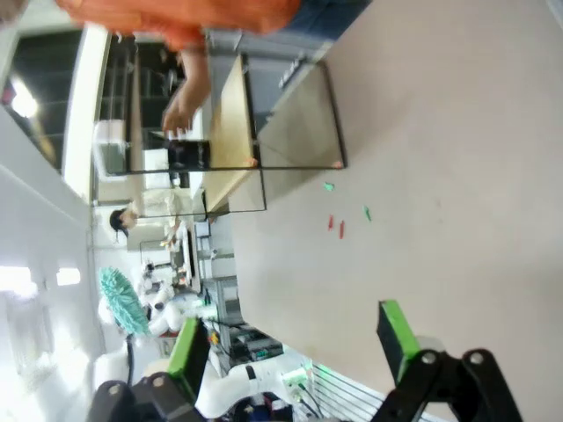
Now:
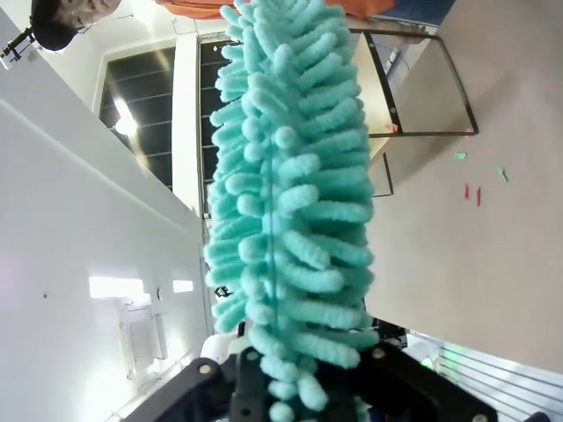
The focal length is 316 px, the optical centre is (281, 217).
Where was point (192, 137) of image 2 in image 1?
[88, 120]
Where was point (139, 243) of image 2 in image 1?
[26, 231]
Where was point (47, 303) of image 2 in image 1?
out of view
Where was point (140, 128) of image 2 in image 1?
[42, 106]
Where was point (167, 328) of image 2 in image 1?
[54, 321]
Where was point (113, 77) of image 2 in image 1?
[22, 54]
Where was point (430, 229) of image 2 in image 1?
[296, 250]
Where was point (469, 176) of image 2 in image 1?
[334, 208]
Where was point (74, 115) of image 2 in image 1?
out of view
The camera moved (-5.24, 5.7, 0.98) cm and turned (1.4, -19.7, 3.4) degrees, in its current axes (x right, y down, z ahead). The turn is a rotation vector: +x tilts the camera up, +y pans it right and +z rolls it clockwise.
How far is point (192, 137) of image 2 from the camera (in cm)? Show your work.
Match in image 1: (88, 120)
Lens distortion: too large to triangulate
Estimated depth ~ 577.6 cm
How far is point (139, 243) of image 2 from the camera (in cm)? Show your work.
Match in image 1: (26, 231)
Lens distortion: too large to triangulate
Estimated depth ~ 316.8 cm
